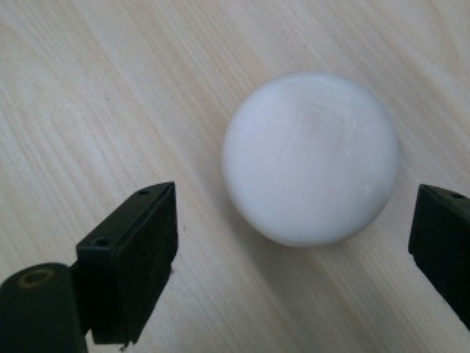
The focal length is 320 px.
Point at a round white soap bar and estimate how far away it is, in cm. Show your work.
Location: (309, 153)
Edges: (222, 159), (397, 159)
Span in the image = 397 − 222 = 175 px
Physical span ≈ 6.2 cm
Distance from the camera = focal length × physical span / span in the image = 320 × 6.2 / 175 = 11.3 cm
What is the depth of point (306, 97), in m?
0.113
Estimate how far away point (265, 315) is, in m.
0.144
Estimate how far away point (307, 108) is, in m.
0.112
